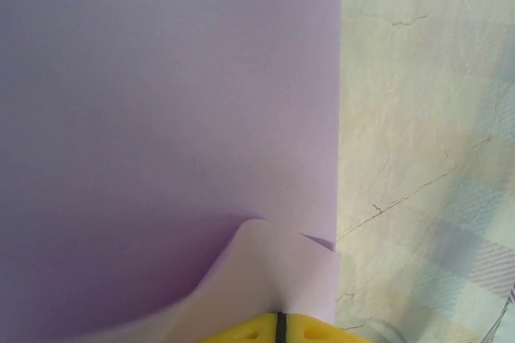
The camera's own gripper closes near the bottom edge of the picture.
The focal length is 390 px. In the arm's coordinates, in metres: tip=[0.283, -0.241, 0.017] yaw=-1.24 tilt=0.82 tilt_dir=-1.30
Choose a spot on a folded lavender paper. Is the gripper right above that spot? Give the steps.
Folded lavender paper: at (145, 100)
Going straight down, the gripper lands at: (270, 328)
Offset right in the picture ≈ -0.023 m
Offset up in the picture ≈ 0.061 m
Picture right, in the arm's axes = (cos(yaw), sin(yaw)) = (cos(-1.24), sin(-1.24)) = (0.325, -0.946)
Picture up, in the arm's axes = (-sin(yaw), cos(yaw)) = (0.946, 0.325)
Move = offset right * picture right + offset up * picture up = -0.023 * (0.325, -0.946) + 0.061 * (0.946, 0.325) = (0.050, 0.042) m
Target = tip + move = (0.283, -0.241) + (0.050, 0.042) = (0.333, -0.199) m
Length of the move = sqrt(0.050^2 + 0.042^2) = 0.065 m
Lined up (within 0.02 m)? 0.065 >= 0.02, so no
